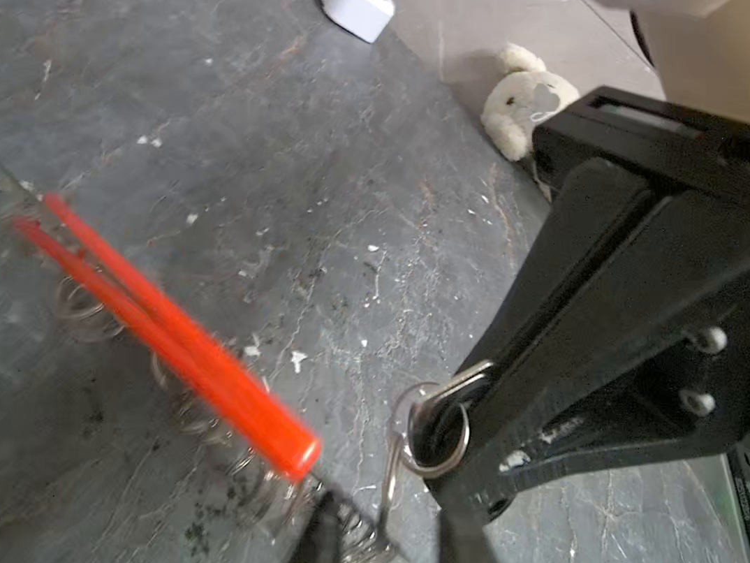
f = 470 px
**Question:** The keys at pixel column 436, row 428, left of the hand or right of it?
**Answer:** Right

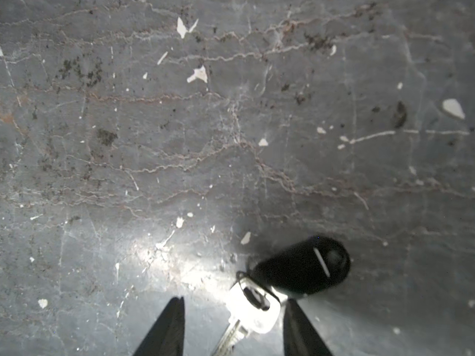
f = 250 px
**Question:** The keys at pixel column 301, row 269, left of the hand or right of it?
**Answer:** Right

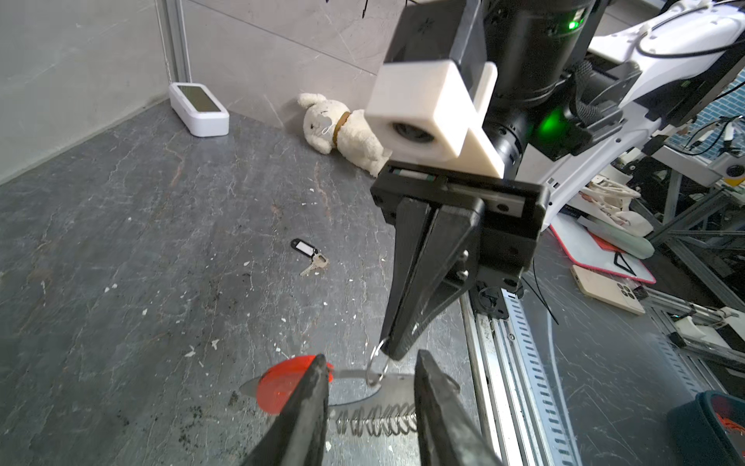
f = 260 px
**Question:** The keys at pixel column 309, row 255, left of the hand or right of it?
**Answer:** Left

